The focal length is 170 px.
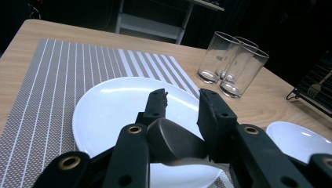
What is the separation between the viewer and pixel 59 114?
20.9 centimetres

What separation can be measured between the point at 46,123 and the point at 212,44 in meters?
0.33

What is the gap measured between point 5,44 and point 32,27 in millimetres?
1091

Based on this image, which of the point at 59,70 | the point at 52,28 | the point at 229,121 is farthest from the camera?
the point at 52,28

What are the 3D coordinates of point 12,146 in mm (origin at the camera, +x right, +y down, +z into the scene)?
(-148, 50, 164)

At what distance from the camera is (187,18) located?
1.93m

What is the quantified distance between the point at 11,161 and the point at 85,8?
64.76 inches

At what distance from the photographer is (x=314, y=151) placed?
1.008 feet

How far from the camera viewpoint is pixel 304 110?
469 mm

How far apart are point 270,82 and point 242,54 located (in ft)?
1.01

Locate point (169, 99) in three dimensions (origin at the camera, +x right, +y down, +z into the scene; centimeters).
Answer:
(0.7, 1.0, 29.5)

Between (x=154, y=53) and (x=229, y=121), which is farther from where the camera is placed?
(x=154, y=53)

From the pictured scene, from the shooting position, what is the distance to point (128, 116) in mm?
236

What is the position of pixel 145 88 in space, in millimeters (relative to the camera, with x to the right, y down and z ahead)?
(-35, -9, 294)

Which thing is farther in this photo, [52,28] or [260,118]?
[52,28]

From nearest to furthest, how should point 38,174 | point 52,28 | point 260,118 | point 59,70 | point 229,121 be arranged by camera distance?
point 229,121
point 38,174
point 59,70
point 260,118
point 52,28

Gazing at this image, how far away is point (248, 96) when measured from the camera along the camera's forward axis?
42.6cm

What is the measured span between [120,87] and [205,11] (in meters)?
2.25

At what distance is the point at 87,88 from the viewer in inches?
10.28

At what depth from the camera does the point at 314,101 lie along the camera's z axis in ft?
1.49

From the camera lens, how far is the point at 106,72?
314 mm

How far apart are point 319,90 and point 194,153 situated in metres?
0.53

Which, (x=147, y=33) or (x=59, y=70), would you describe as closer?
(x=59, y=70)
